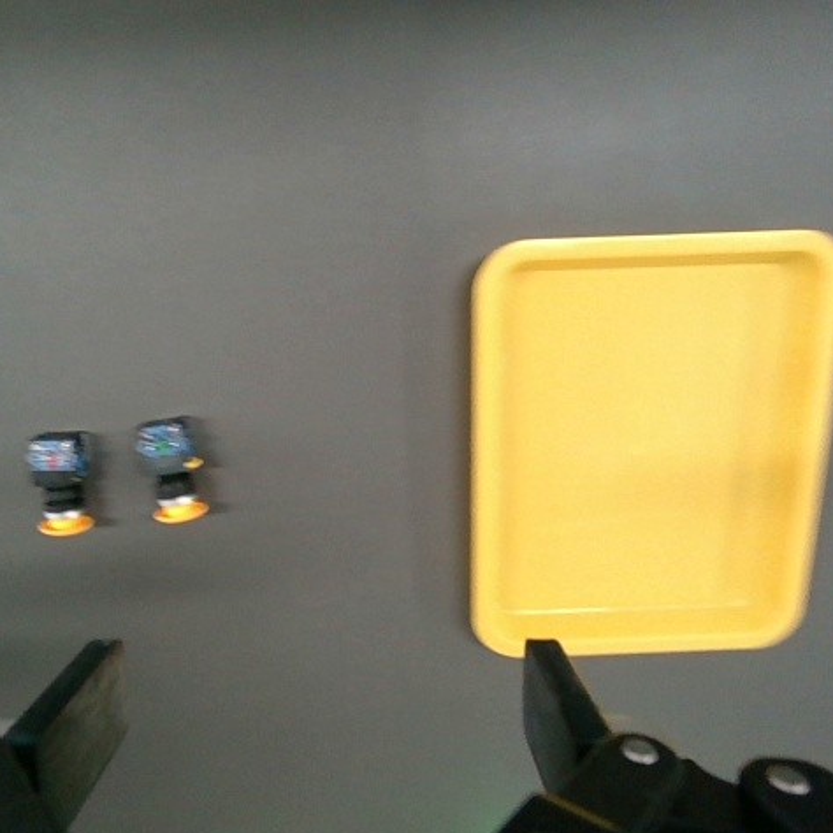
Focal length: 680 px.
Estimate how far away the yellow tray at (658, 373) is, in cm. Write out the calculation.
Real size: about 27.1 cm
Opposite edges: (472, 441), (827, 443)
Apparent size = sqrt((827 - 472)^2 + (443 - 441)^2) = 355 px
Depth = focal length * real size / apparent size = 680 * 27.1 / 355 = 51.9 cm
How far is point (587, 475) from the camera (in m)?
0.548
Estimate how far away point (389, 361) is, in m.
0.526
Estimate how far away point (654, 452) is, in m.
0.542
